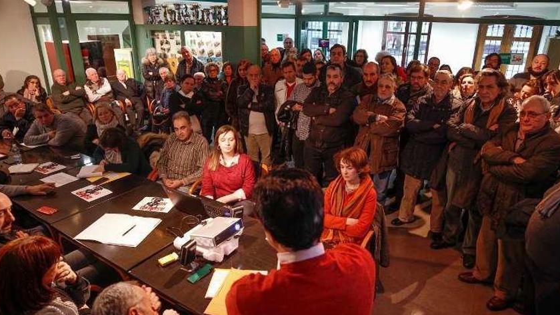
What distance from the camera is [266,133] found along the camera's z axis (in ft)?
16.0

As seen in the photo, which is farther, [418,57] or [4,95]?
[418,57]

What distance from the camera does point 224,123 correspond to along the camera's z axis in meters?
5.71

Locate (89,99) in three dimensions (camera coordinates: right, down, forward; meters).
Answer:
(-3.36, -1.03, 6.23)

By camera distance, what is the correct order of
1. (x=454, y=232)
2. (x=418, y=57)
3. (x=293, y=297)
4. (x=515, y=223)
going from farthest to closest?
(x=418, y=57), (x=454, y=232), (x=515, y=223), (x=293, y=297)

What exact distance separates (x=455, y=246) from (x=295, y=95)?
247cm

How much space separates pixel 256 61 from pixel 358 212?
218 inches

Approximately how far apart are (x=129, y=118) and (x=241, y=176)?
3.99 meters

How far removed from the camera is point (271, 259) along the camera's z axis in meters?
2.13

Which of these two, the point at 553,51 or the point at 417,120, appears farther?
the point at 553,51

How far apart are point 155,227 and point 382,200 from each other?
8.89ft

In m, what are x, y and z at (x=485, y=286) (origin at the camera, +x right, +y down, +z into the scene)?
(1.76, 1.11, 3.02)

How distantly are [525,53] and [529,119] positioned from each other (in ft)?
17.7

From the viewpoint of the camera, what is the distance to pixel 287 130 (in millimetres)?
4813

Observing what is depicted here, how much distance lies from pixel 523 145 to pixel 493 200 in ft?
1.65

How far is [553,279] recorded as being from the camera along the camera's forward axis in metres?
2.05

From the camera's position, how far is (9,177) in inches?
131

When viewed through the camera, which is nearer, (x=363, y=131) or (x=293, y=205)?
(x=293, y=205)

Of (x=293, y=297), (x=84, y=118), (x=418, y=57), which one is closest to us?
(x=293, y=297)

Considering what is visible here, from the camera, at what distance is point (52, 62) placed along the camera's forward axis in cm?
803

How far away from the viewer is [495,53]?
499 centimetres

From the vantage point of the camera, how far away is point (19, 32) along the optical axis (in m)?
6.92

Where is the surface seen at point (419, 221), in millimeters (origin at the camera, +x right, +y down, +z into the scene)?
(1598, 739, 4042)
